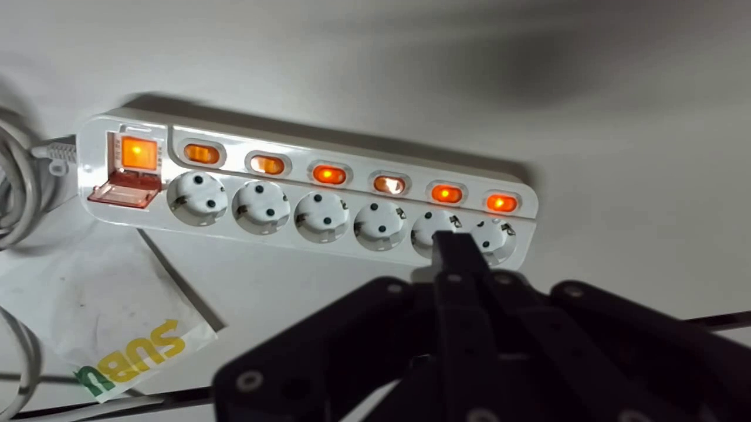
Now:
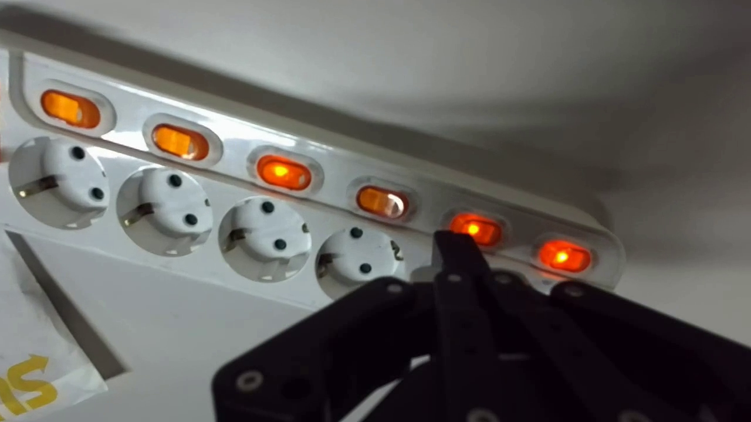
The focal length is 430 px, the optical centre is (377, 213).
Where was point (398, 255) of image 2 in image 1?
[402, 216]
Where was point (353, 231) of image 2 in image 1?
[372, 206]
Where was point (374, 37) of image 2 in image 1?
[370, 86]
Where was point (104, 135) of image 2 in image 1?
[221, 166]
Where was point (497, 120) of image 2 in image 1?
[451, 126]
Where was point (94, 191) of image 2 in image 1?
[208, 202]
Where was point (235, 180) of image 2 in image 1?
[300, 183]
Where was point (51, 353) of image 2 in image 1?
[179, 317]
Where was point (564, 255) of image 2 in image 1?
[501, 202]
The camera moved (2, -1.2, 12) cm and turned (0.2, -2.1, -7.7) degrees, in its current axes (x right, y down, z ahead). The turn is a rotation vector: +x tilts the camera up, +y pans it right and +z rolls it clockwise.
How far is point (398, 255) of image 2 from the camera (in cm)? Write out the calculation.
Same point in image 1: (402, 216)
Lens distortion: small
Without the rotation = (402, 216) rotated by (-0.2, 2.1, 7.7) degrees = (417, 222)
Parallax in y = 222 - 255 = -33 px
Pixels from centre = 222 - 213 = 9 px
Depth = (focal length · move down - pixels from centre · move ahead) / parallax = (430 · (-1.2) - 9 · 12) / (-33) = (-516 - 108) / (-33) = -624 / (-33) = 18.9 cm
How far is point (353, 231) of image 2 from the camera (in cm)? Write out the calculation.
Same point in image 1: (372, 206)
Lens distortion: small
Without the rotation = (372, 206) rotated by (-0.2, 2.1, 7.7) degrees = (389, 208)
Parallax in x = 389 - 353 = 36 px
Pixels from centre = 389 - 377 = 12 px
Depth = (focal length · move right - pixels from centre · move ahead) / parallax = (430 · 2 - 12 · 12) / 36 = (860 - 144) / 36 = 716 / 36 = 19.9 cm
